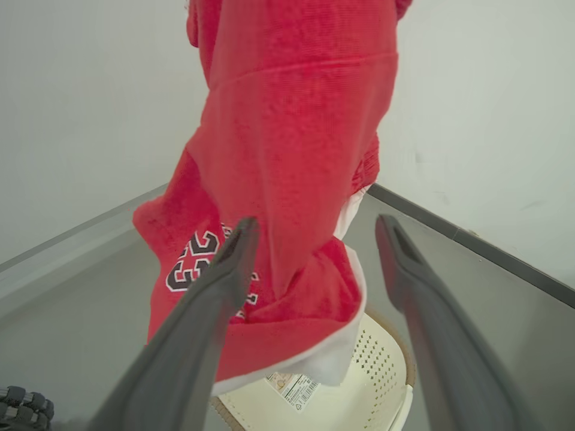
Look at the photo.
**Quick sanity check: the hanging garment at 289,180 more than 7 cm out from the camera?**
Yes.

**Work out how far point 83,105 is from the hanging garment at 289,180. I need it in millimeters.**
That's roughly 674 mm.

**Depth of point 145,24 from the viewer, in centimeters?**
63.3 cm.

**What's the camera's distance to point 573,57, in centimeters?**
Approximately 47.0 cm.

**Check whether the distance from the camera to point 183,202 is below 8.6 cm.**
No.

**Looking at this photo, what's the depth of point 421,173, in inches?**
I'd estimate 30.4 in.

